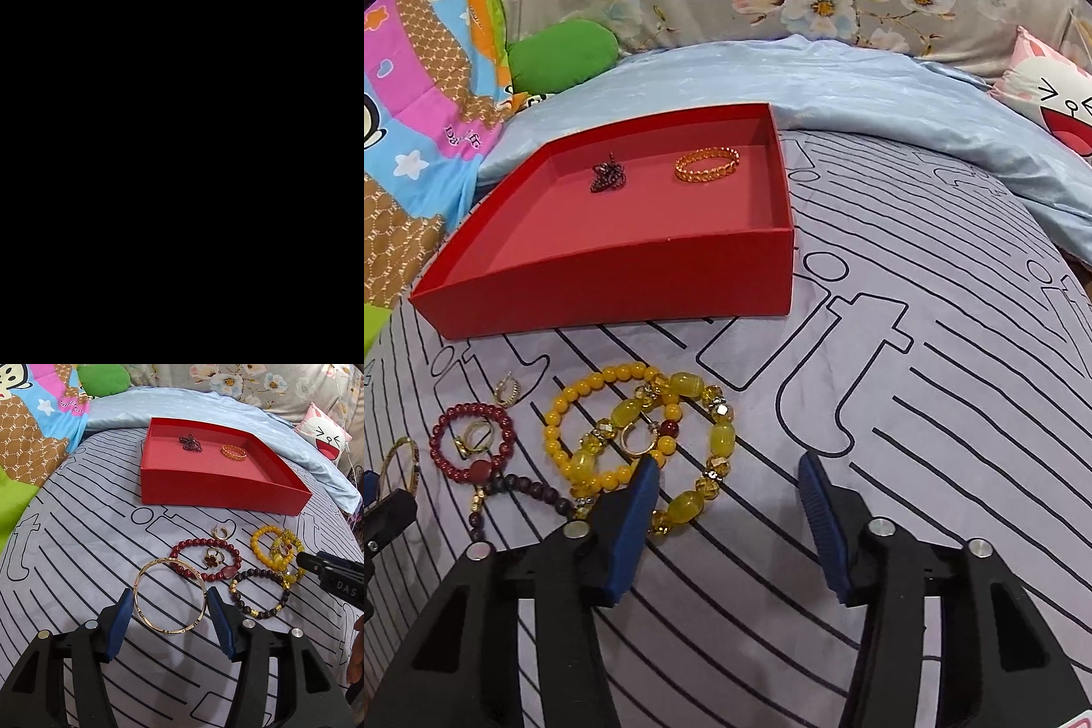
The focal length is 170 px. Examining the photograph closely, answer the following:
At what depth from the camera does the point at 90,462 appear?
0.238 meters

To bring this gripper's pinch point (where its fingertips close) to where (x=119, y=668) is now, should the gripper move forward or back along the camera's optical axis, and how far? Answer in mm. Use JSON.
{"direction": "back", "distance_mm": 30}

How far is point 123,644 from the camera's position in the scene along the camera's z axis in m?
0.112

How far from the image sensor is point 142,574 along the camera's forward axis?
0.487 feet

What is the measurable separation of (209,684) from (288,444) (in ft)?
2.209

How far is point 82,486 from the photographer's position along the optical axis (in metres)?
0.201

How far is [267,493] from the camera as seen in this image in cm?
18.8

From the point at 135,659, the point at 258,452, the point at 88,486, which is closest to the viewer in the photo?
the point at 135,659

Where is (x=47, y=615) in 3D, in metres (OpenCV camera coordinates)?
(-0.116, 0.061, 0.108)

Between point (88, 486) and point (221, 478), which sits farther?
point (88, 486)

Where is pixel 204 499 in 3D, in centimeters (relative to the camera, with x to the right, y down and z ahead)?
(2.6, -5.4, 19.3)

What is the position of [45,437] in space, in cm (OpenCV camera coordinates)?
(-29.6, -24.5, 23.1)

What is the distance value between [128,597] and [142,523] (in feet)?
0.319

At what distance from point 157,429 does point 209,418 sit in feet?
0.607

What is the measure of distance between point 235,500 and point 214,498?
27 mm

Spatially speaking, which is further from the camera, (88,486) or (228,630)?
(88,486)

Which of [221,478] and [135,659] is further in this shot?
[221,478]

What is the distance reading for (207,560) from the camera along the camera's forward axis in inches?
6.31

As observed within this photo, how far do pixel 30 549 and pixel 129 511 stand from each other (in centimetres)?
12.7

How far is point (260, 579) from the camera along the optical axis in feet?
0.537

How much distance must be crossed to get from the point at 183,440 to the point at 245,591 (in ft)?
1.007

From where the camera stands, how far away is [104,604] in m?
0.127

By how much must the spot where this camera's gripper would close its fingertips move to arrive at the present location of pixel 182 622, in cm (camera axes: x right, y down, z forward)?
(1.1, 2.8, 0.0)

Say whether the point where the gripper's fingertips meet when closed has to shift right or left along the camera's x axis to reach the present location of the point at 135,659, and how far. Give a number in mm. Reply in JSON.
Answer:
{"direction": "left", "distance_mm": 24}

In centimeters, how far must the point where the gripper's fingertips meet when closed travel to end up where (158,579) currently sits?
2.1

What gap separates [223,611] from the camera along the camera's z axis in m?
0.088

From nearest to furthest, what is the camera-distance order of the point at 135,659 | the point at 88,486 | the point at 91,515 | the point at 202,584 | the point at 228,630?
the point at 228,630 → the point at 135,659 → the point at 202,584 → the point at 91,515 → the point at 88,486
